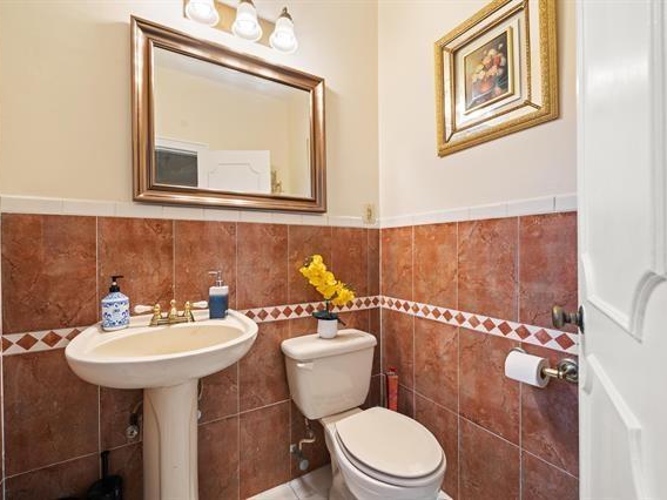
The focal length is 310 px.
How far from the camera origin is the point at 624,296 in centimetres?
46

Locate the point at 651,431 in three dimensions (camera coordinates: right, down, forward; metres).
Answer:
(0.34, 0.20, 0.35)

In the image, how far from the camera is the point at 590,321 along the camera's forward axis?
2.23 feet

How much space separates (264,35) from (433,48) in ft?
2.62

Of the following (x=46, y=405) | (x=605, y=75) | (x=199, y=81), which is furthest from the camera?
(x=199, y=81)

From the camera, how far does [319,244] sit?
5.20 feet

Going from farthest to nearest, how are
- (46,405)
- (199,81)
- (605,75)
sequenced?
(199,81)
(46,405)
(605,75)

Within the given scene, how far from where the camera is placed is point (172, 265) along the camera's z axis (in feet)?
3.99

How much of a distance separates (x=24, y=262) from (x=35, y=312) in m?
0.17

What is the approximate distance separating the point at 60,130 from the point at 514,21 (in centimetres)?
168

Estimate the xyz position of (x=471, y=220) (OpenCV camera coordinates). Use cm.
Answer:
(58, -13, 132)

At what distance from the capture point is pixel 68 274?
1.04 meters

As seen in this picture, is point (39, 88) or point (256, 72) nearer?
point (39, 88)

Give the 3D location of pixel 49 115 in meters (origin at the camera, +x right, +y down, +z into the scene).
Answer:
(-0.98, -0.46, 1.03)

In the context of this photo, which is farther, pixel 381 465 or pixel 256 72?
pixel 256 72

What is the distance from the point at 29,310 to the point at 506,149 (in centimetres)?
179

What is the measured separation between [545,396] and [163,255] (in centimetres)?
148

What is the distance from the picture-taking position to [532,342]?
44.0 inches

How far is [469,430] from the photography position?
133 cm

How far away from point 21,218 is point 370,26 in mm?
1886

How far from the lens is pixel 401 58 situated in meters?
1.65

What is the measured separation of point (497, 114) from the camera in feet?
4.06
